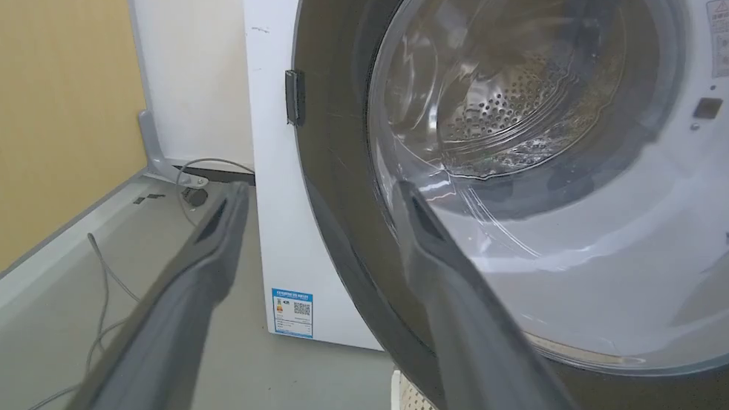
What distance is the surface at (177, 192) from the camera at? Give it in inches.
Maybe 42.1 in.

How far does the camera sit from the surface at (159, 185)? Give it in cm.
Roughly 109.5 cm.

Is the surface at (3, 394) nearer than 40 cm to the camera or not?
No

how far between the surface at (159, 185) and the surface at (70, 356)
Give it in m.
The distance is about 0.603 m.

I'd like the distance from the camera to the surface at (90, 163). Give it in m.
The surface at (90, 163) sits about 0.822 m away.

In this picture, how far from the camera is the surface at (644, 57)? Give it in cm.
Approximately 38.2 cm.

